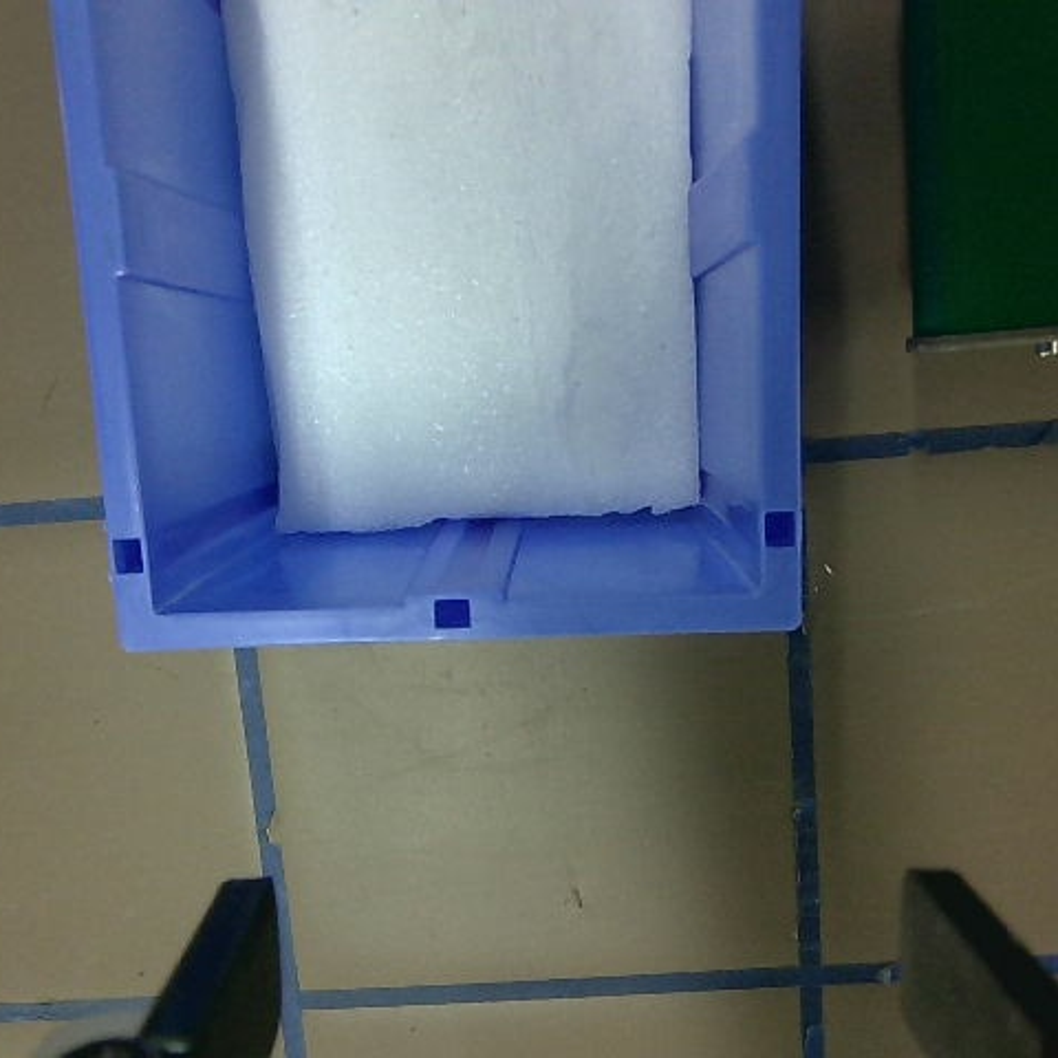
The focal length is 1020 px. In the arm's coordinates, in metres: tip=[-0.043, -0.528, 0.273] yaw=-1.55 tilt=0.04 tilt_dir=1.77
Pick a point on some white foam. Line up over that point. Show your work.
White foam: at (468, 166)
Where the gripper would land: (563, 587)
Error right in the picture: about -0.033 m
Error up in the picture: about 0.167 m
Picture right, in the arm's axes = (cos(yaw), sin(yaw)) = (cos(-1.55), sin(-1.55)) = (0.021, -1.000)
Picture up, in the arm's axes = (-sin(yaw), cos(yaw)) = (1.000, 0.021)
Move = error right * picture right + error up * picture up = -0.033 * (0.021, -1.000) + 0.167 * (1.000, 0.021) = (0.166, 0.037) m
Target = tip + move = (-0.043, -0.528) + (0.166, 0.037) = (0.123, -0.491) m
Distance to move = sqrt(0.166^2 + 0.037^2) = 0.170 m
Lined up before moving (within 0.02 m)? 0.170 >= 0.02, so no
